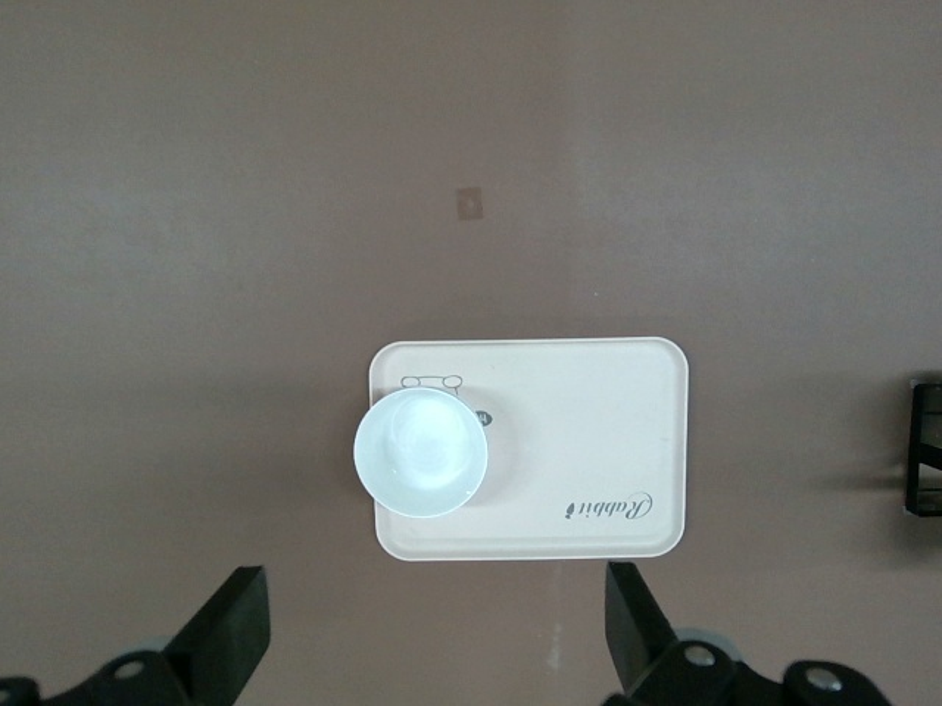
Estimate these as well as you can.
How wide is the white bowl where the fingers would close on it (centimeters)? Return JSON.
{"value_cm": 11.9}
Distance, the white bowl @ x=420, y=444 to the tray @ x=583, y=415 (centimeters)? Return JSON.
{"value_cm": 16.1}
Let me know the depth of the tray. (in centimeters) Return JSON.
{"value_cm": 55.8}
